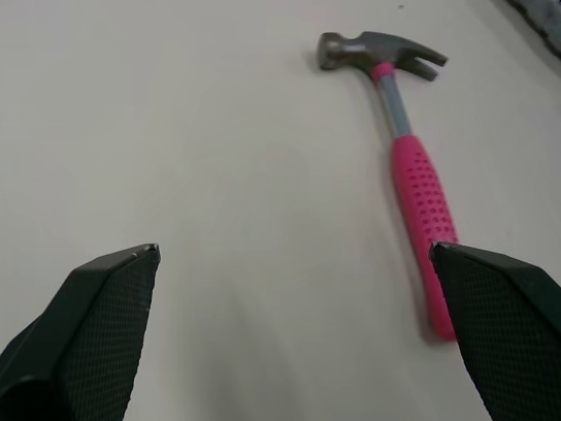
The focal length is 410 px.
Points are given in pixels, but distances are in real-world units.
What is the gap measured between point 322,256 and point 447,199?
0.234 feet

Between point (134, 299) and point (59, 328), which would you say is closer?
point (59, 328)

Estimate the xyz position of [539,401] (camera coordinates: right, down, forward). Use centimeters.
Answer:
(4.1, 3.0, 6.4)

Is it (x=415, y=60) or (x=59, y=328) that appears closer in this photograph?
(x=59, y=328)

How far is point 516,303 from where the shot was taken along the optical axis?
0.229ft

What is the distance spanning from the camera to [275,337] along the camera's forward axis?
0.517 feet

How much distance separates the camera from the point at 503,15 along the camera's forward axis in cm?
27.5

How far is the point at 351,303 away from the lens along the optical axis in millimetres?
168

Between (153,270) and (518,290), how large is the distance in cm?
7.7

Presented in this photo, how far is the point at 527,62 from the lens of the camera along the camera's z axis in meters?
0.254

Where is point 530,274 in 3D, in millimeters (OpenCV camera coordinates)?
(44, 11, 72)

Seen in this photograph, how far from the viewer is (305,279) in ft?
0.561

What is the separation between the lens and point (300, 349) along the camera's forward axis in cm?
15.6

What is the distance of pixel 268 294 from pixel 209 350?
3.2 cm

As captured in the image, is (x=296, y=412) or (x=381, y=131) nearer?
(x=296, y=412)

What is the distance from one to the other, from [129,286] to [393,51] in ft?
0.671

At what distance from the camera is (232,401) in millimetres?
144
